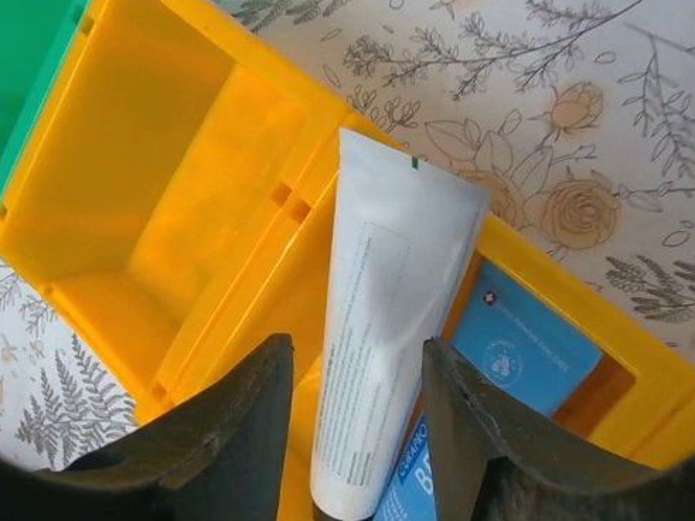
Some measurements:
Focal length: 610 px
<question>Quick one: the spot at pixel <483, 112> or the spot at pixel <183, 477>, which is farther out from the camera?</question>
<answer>the spot at pixel <483, 112></answer>
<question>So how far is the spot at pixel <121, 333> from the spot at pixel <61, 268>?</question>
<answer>4.5 cm</answer>
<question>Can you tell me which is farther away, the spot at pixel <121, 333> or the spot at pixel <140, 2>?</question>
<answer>the spot at pixel <121, 333></answer>
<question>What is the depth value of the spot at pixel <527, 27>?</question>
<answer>23.7 cm</answer>
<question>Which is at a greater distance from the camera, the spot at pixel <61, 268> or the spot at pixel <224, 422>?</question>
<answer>the spot at pixel <61, 268></answer>
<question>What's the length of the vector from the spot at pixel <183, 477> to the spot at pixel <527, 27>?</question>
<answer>22.3 cm</answer>
